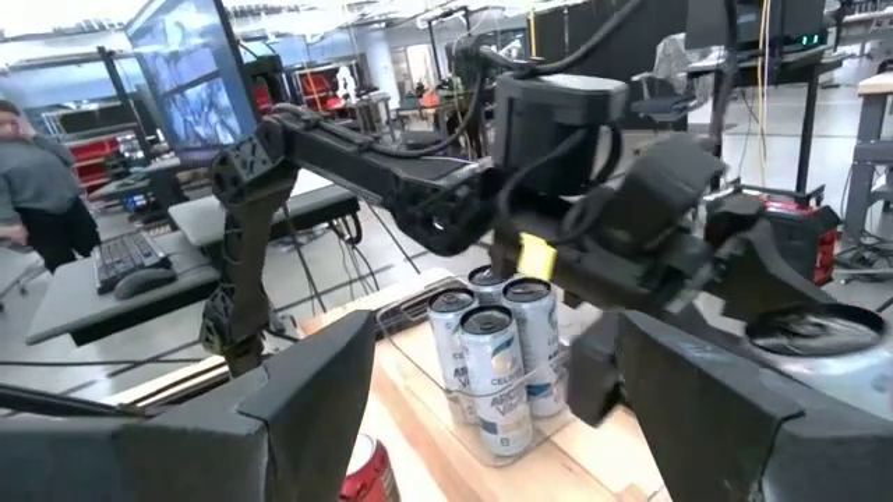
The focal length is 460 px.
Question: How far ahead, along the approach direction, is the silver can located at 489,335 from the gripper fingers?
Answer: 28.1 cm.

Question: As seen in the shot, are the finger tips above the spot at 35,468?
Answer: Yes.

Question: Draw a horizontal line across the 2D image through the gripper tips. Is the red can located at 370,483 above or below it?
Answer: Below.

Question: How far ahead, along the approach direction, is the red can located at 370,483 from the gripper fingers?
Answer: 17.4 cm.

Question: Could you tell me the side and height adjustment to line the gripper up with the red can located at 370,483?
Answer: Left by 7.7 cm and down by 23.9 cm.

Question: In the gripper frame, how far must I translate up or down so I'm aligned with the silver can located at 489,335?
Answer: Down by 16.9 cm.

